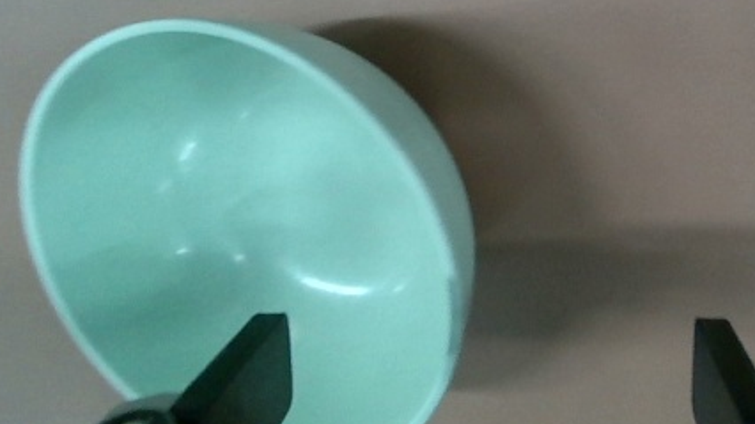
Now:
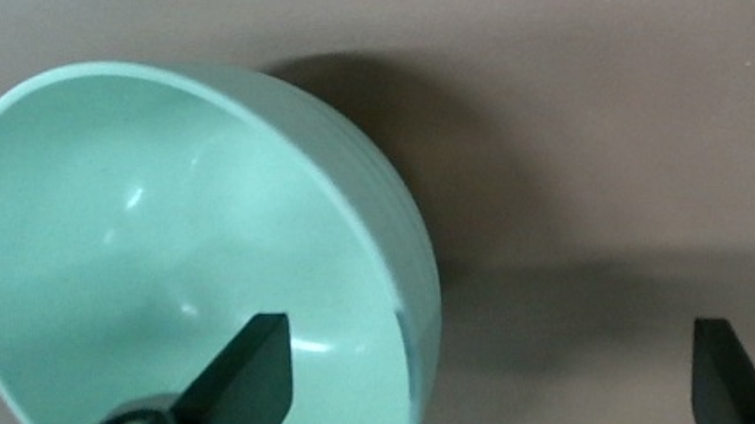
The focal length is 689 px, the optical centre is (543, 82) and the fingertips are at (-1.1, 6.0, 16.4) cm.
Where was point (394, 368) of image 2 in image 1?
[428, 311]
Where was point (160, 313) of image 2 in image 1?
[213, 261]
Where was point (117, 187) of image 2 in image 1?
[173, 140]
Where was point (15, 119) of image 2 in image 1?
[82, 77]
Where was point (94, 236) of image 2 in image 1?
[151, 187]
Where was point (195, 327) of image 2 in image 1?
[246, 274]
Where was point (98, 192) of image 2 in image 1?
[154, 146]
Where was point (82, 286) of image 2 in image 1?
[142, 233]
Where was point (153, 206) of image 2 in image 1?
[206, 158]
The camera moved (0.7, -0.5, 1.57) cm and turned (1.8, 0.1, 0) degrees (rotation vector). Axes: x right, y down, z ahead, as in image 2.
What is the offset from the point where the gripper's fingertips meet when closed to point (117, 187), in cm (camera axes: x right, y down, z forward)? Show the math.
Same point in image 1: (173, 140)
Lens distortion: small
With the camera's turn undone = (173, 140) rotated by (-1.8, -0.1, 0) degrees = (170, 162)
Disparity in x = 170 - 117 = 53 px
Pixels from centre = 170 - 543 = -373 px
Depth = (focal length × move right - pixels from centre × move ahead) / disparity = (689 × 0.7 - (-373) × 1.57) / 53 = (482.3 - (-585.61)) / 53 = 1067.91 / 53 = 20.1 cm
Right of the camera = (x - centre x) × depth / focal length = (117 - 543) × 20.1 / 689 = -12.4 cm
Down from the camera = (y - centre y) × depth / focal length = (187 - 82) × 20.1 / 689 = 3.1 cm
Offset = (right, down, depth) - fingertips = (-12.4, 3.1, 20.1) - (-1.1, 6.0, 16.4) = (-11.3, -2.9, 3.7) cm
Is that point where the fingertips would close? no
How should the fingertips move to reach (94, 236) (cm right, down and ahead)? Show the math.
Same point in image 1: (151, 187)
Lens distortion: small
With the camera's turn undone = (151, 187) rotated by (-1.8, -0.1, 0) degrees = (147, 209)
Disparity in x = 147 - 94 = 53 px
Pixels from centre = 147 - 543 = -396 px
Depth = (focal length × move right - pixels from centre × move ahead) / disparity = (689 × 0.7 - (-396) × 1.57) / 53 = (482.3 - (-621.72)) / 53 = 1104.02 / 53 = 20.8 cm
Right of the camera ≈ -13.7 cm
Down from the camera ≈ 4.7 cm
Offset = (right, down, depth) - fingertips = (-13.7, 4.7, 20.8) - (-1.1, 6.0, 16.4) = (-12.6, -1.3, 4.4) cm
Is that point where the fingertips would close? no
